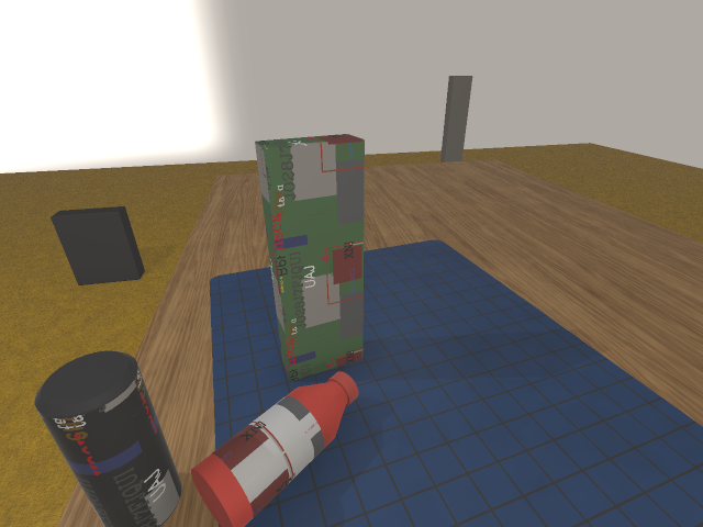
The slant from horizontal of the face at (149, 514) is 90 degrees.
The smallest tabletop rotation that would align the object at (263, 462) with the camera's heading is 41 degrees.
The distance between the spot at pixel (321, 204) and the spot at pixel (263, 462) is 0.205 m.
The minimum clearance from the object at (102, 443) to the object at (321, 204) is 0.130 m.
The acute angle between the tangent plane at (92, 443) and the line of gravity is 0 degrees.
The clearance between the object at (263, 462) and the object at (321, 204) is 0.039 m.
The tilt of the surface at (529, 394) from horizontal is 0 degrees.
